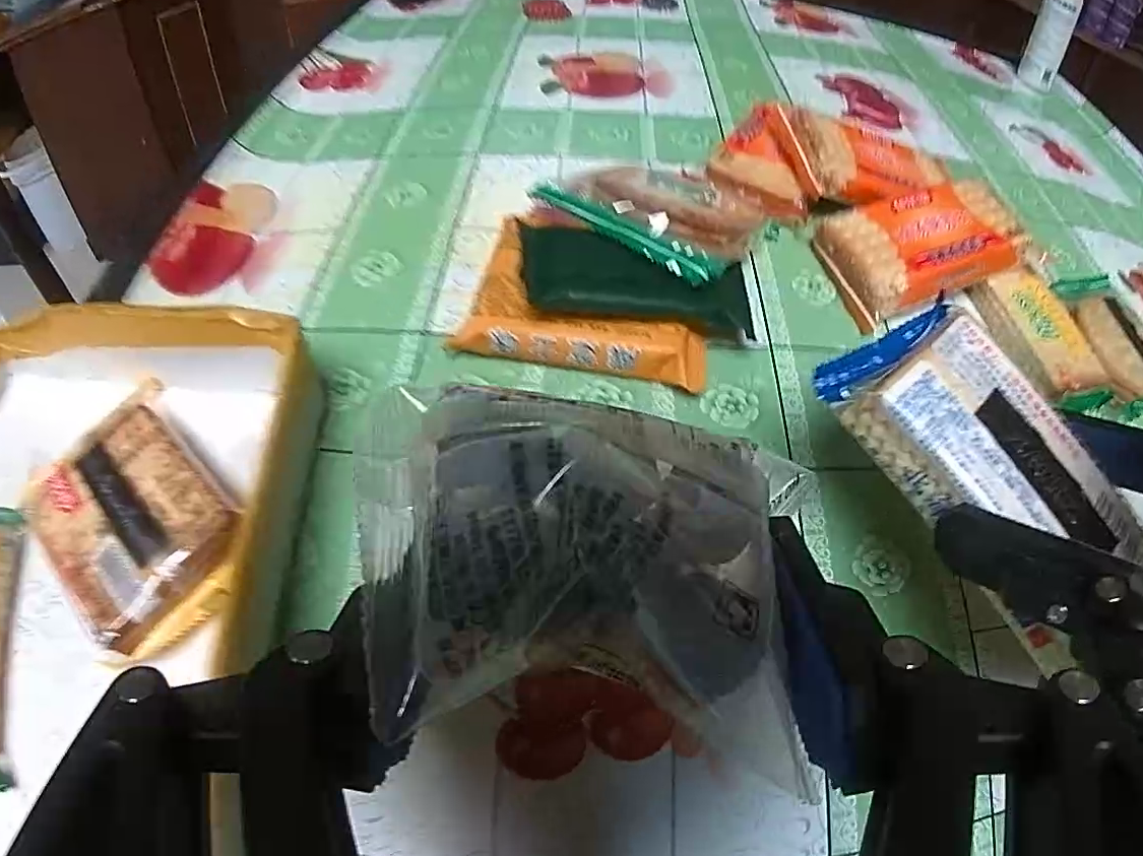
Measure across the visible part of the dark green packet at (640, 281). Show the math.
True size ≈ 8.9 cm
Edges: (522, 265), (748, 297)
Size in the image = sqrt((748 - 522)^2 + (297 - 265)^2) = 228 px
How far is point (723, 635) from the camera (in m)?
0.086
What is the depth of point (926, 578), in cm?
18.9
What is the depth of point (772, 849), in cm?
13.4
